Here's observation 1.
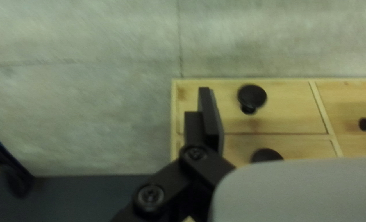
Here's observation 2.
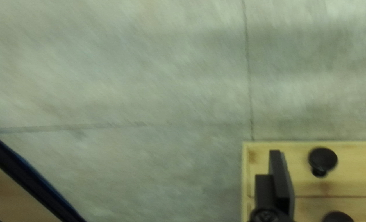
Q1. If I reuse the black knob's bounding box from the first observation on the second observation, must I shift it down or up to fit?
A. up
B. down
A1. B

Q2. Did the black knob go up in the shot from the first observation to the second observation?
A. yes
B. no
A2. B

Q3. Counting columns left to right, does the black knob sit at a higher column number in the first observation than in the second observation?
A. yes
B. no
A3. B

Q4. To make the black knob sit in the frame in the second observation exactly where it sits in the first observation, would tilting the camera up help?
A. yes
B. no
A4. B

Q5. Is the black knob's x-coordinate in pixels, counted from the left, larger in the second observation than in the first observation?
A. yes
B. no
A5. A

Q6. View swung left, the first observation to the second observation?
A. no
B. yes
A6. B

